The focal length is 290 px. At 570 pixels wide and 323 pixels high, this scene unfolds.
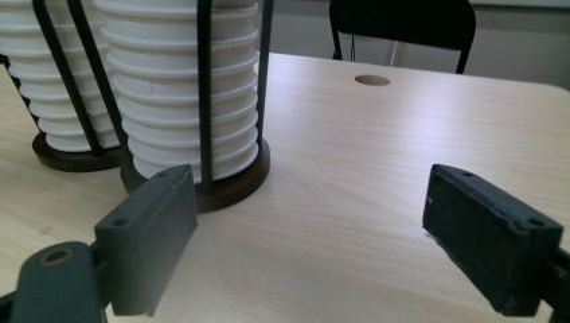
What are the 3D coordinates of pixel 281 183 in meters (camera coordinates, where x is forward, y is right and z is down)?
(0.214, -0.002, 0.016)

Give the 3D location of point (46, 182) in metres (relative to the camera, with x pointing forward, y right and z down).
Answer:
(0.210, -0.173, 0.015)

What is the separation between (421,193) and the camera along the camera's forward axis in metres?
0.206

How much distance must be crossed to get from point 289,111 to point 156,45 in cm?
19.4

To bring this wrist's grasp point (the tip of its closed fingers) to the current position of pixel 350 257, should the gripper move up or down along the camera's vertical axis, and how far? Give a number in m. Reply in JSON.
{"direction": "down", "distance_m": 0.046}

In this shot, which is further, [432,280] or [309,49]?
[309,49]

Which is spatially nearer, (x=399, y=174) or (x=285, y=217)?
(x=285, y=217)

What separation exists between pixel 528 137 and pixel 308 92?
0.233 metres

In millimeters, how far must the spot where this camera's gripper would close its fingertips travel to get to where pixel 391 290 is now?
77

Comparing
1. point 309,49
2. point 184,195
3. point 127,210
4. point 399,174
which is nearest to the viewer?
point 127,210

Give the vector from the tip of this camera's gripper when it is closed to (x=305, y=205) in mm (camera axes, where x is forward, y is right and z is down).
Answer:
(82, 5, 23)

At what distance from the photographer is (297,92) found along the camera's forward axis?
1.214ft

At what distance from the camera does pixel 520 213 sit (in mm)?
67

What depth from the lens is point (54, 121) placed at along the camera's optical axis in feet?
0.686

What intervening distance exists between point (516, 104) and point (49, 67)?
1.516 feet

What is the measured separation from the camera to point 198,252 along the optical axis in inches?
6.31

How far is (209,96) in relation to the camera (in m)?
0.151

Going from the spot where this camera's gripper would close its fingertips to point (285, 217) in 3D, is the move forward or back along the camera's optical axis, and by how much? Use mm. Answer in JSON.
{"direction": "forward", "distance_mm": 72}

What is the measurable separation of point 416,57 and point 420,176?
1313mm

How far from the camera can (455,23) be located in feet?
2.653

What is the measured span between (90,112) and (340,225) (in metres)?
0.189

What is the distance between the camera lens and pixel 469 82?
416 mm

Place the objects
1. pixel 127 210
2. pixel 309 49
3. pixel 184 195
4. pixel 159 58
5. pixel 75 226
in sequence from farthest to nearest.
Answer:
pixel 309 49 > pixel 75 226 > pixel 159 58 > pixel 184 195 > pixel 127 210

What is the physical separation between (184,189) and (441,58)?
1487 mm

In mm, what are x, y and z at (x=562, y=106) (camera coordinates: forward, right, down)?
(344, 329, -64)

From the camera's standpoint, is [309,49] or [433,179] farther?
[309,49]

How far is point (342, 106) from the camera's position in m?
0.332
